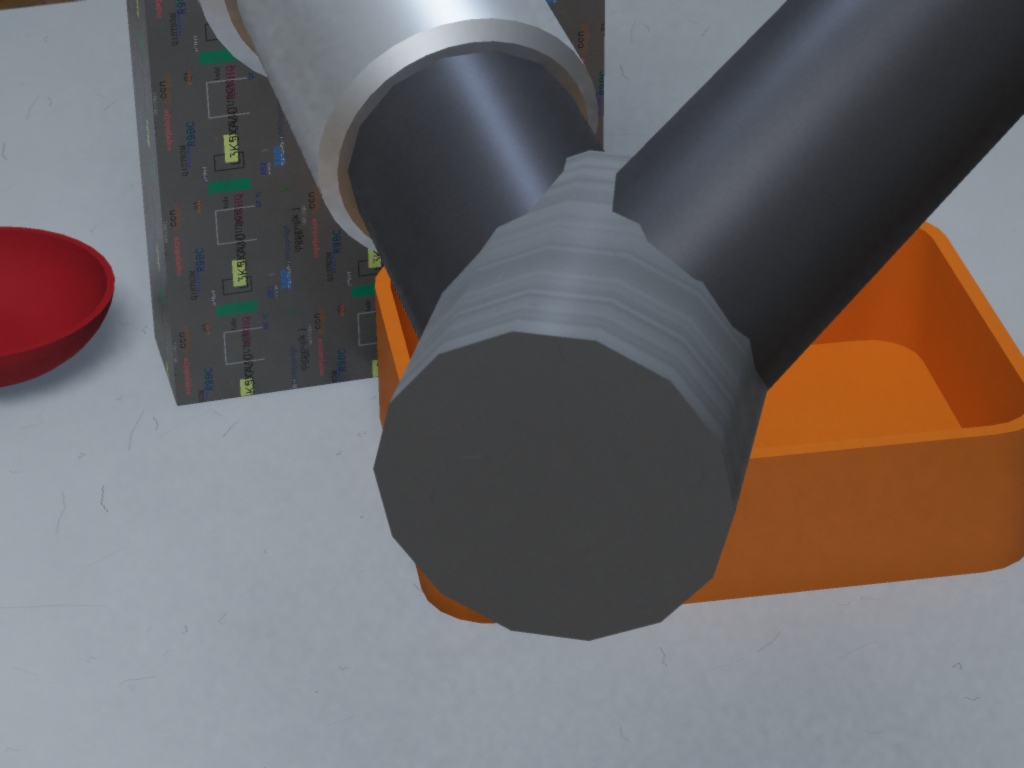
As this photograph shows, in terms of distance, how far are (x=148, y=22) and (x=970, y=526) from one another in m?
0.339

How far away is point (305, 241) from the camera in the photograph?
1.051 m

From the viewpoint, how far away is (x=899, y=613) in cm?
95.5

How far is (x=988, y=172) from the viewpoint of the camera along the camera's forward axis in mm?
1237

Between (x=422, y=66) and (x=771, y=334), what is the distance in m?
0.088

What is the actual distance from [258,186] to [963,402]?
27.6 cm

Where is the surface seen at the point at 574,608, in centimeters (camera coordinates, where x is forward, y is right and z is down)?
(45.5, 1.0, 3.7)

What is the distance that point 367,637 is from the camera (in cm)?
94.5

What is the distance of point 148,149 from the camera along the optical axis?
1.040 meters

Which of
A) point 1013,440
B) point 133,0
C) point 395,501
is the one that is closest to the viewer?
point 395,501

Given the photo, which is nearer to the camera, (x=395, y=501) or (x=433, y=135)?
(x=395, y=501)

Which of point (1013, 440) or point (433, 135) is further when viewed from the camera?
point (1013, 440)

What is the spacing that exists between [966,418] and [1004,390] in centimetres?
4.9

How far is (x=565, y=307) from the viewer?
1.432 ft

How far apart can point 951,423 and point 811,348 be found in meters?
0.074

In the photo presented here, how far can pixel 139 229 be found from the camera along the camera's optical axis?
3.925 feet

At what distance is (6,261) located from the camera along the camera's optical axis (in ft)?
3.725

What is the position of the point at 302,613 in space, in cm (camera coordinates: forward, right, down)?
(95.7, -7.2, 7.9)

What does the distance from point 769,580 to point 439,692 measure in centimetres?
12.5

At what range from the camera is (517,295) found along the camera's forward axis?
1.449ft

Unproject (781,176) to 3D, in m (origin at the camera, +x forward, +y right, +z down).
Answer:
(0.463, 0.045, -0.034)

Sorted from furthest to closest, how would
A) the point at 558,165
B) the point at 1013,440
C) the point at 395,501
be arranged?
the point at 1013,440 → the point at 558,165 → the point at 395,501

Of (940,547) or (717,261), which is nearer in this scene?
(717,261)
